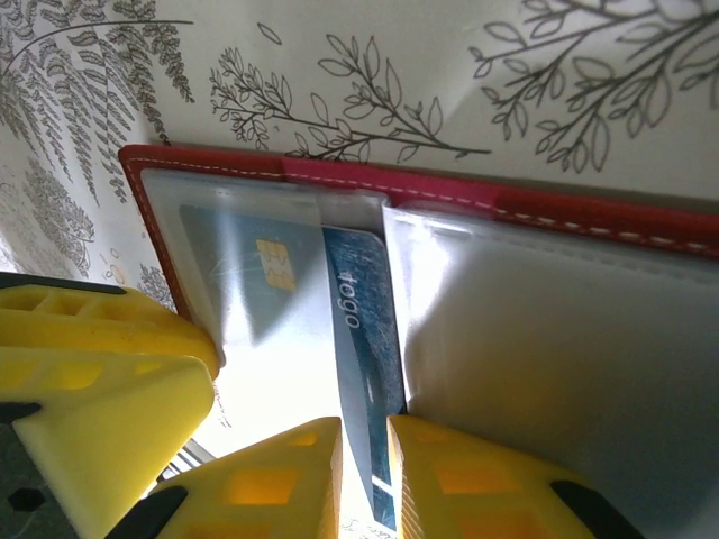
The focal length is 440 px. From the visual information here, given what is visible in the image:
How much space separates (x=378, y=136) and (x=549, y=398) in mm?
49

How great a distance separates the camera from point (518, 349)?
0.068 metres

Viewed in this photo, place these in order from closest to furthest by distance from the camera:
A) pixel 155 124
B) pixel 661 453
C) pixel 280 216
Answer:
pixel 661 453, pixel 280 216, pixel 155 124

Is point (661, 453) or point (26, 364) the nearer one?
point (661, 453)

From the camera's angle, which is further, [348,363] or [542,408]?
[348,363]

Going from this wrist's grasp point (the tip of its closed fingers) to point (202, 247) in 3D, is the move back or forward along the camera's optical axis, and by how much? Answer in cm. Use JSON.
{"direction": "forward", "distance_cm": 1.7}

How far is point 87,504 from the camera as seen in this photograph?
9.0 cm

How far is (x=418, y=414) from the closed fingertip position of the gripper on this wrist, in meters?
0.012

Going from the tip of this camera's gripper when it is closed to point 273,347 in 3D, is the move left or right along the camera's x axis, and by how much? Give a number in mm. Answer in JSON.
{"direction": "left", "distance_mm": 25}

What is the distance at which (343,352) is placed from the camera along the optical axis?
0.096 m

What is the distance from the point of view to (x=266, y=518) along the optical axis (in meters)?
0.058

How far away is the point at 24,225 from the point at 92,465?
0.212 m

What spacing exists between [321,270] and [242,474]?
3.9 centimetres

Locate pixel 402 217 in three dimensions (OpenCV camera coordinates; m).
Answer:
(0.006, -0.008, 0.068)

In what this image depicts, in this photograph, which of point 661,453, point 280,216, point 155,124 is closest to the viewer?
point 661,453

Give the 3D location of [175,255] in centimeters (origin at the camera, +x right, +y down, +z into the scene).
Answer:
(-5.2, -0.4, 12.2)

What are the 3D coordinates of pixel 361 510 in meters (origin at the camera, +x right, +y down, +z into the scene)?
(-0.001, 0.076, 0.137)

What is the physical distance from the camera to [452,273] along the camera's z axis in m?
0.068

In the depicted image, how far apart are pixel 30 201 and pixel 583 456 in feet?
0.818

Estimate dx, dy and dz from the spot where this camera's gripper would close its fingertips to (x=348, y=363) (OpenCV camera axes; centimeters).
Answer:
(-0.4, -1.5, 0.3)

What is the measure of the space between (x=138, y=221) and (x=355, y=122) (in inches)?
4.00

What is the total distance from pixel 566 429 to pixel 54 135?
0.179 metres

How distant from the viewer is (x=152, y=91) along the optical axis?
10.2 centimetres

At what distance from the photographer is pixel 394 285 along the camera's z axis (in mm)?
77

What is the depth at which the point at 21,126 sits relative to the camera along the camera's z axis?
16.9 cm

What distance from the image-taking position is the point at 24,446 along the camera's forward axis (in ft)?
0.268

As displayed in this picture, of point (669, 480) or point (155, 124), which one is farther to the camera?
point (155, 124)
